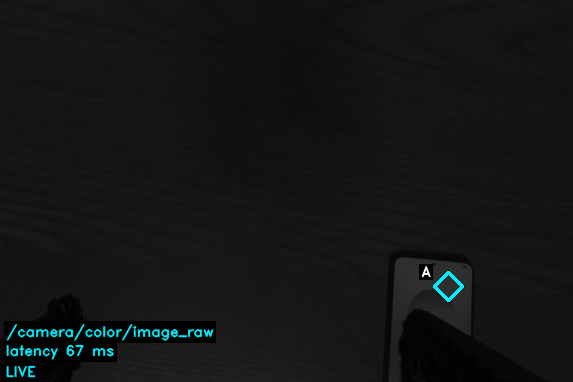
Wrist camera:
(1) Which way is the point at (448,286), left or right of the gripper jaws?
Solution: Right, as far as I can tell.
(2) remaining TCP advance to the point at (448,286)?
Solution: About 18.9 centimeters along the axis.
